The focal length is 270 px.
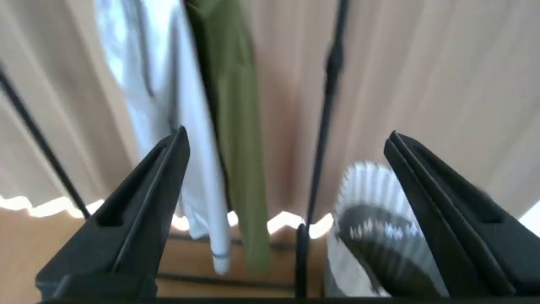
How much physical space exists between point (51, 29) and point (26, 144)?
472 mm

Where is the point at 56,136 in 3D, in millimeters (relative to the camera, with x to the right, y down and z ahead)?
(-735, -65, 942)

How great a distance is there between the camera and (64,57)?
747 mm

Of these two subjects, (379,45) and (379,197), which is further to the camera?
(379,197)

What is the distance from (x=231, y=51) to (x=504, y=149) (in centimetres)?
94.9

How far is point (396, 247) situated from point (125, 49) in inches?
36.72

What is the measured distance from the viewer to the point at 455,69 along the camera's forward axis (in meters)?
0.691

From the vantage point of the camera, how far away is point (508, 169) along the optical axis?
0.925m

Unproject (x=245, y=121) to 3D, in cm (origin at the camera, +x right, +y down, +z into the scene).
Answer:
(-3.5, -5.0, 41.2)

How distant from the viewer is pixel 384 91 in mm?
731

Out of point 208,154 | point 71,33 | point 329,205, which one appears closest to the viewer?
point 208,154

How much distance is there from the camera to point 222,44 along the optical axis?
0.375m

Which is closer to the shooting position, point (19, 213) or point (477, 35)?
point (477, 35)

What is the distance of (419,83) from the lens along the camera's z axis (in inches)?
28.15

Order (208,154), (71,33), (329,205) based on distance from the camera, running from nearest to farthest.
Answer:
(208,154) < (71,33) < (329,205)

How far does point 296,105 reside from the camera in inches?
31.09

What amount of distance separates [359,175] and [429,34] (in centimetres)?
40.0

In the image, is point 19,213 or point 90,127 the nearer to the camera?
point 90,127

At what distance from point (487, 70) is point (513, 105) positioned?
6.56 inches

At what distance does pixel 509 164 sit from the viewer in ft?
2.984

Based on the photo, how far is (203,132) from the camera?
47.2 cm

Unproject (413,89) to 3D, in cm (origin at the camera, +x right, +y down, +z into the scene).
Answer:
(38.6, -17.6, 72.6)

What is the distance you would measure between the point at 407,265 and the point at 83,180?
125.3cm
